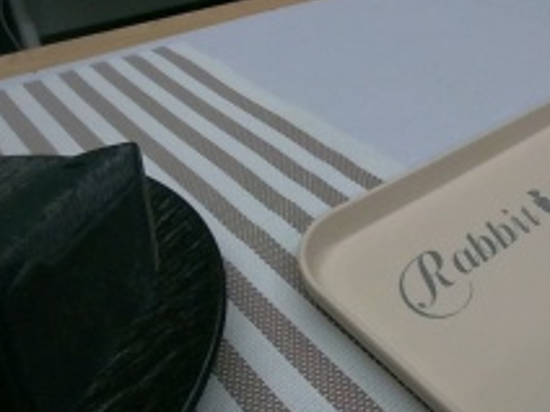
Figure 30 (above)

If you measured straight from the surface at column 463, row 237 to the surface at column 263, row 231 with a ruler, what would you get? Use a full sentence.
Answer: distance from the surface at column 463, row 237 to the surface at column 263, row 231 is roughly 3.5 inches
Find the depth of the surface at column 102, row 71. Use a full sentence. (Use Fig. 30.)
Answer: The surface at column 102, row 71 lies at roughly 16.2 inches from the camera.
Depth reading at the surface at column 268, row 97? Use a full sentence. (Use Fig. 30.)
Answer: The distance between the camera and the surface at column 268, row 97 comes out to 14.6 inches.
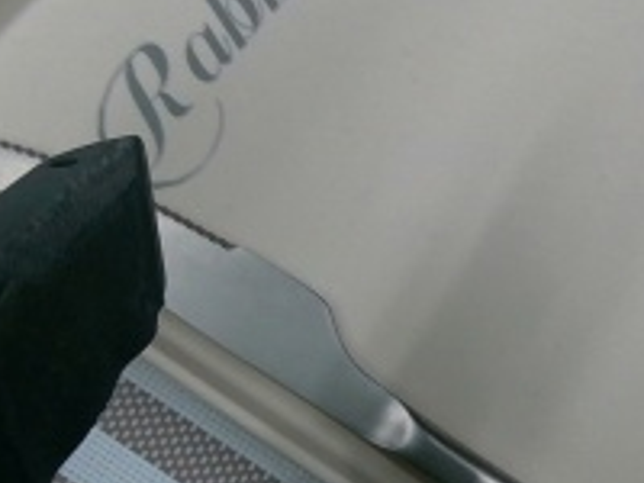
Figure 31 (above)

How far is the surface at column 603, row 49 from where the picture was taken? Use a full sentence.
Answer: The surface at column 603, row 49 appears at a camera distance of 6.9 inches.
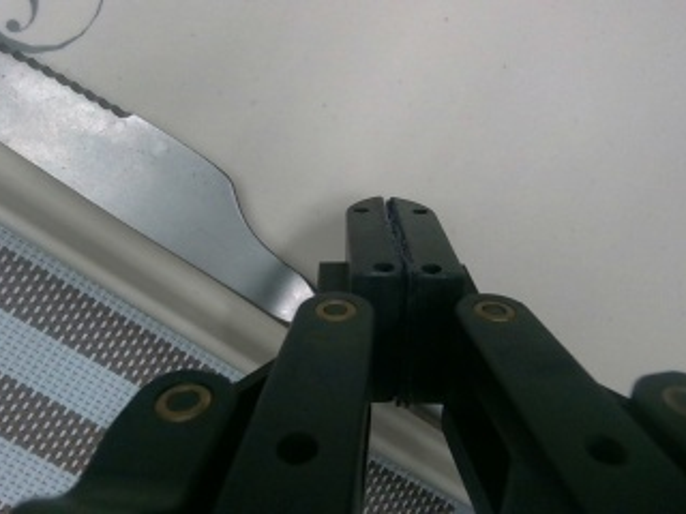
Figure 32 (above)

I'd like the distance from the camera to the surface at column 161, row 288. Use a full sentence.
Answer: As far as I can tell, the surface at column 161, row 288 is 4.1 inches from the camera.
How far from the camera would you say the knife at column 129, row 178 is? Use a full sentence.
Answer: The knife at column 129, row 178 appears at a camera distance of 4.1 inches.
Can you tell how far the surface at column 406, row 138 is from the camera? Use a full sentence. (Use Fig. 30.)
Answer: As far as I can tell, the surface at column 406, row 138 is 12.6 inches from the camera.
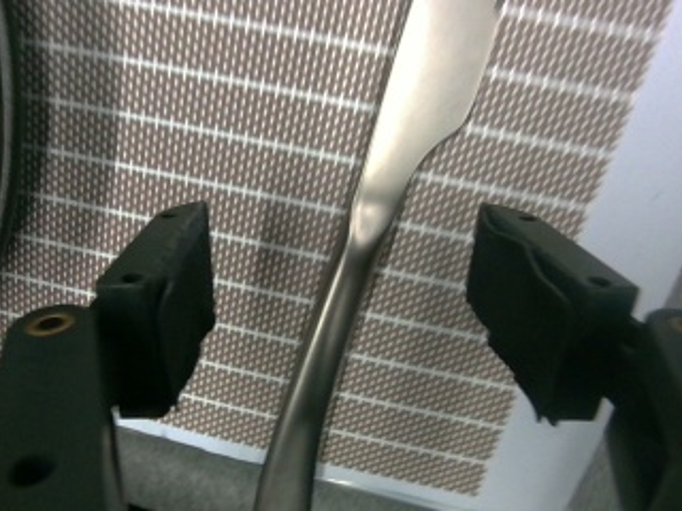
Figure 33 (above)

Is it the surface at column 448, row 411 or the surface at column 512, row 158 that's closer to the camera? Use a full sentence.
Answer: In the comparison between the surface at column 448, row 411 and the surface at column 512, row 158, the closer to the camera is the surface at column 512, row 158.
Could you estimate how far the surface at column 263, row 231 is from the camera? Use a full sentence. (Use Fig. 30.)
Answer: Measured from the camera, the surface at column 263, row 231 is 10.2 inches away.
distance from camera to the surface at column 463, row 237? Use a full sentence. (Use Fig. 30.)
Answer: The estimated depth of the surface at column 463, row 237 from the camera is 9.5 inches.
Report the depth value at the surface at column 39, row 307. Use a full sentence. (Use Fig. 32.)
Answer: The surface at column 39, row 307 appears at a camera distance of 4.0 inches.
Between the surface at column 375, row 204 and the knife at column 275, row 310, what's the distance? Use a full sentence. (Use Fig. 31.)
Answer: The straight-line distance between the surface at column 375, row 204 and the knife at column 275, row 310 is 1.3 inches.
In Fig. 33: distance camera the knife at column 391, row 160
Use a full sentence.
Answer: In camera coordinates, the knife at column 391, row 160 has a depth of 4.4 inches.
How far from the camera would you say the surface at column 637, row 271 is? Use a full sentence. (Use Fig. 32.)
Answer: The distance between the camera and the surface at column 637, row 271 comes out to 4.9 inches.
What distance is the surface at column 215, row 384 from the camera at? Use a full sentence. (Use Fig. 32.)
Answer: Along the camera's viewing axis, the surface at column 215, row 384 is 2.4 inches out.
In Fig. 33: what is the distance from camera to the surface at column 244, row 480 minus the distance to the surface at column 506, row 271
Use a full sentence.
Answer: The extra depth of the surface at column 244, row 480 over the surface at column 506, row 271 is 2.2 inches.
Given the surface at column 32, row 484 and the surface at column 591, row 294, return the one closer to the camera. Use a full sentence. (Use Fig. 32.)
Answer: Weighing the surface at column 32, row 484 against the surface at column 591, row 294 for camera distance, the nearer is the surface at column 32, row 484.
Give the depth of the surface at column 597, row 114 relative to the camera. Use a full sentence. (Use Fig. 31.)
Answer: The surface at column 597, row 114 lies at roughly 6.8 inches from the camera.
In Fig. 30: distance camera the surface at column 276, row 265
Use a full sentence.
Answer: The range from the camera to the surface at column 276, row 265 is 9.5 inches.
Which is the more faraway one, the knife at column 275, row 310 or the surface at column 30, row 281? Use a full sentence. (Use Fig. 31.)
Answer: Between the knife at column 275, row 310 and the surface at column 30, row 281, the greater distance from the camera belongs to the knife at column 275, row 310.
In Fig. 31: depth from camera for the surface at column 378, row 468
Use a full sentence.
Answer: The surface at column 378, row 468 appears at a camera distance of 6.1 inches.
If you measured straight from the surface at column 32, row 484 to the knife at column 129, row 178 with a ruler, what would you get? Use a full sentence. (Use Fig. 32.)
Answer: Measured in 3D, the distance from the surface at column 32, row 484 to the knife at column 129, row 178 is 2.7 inches.
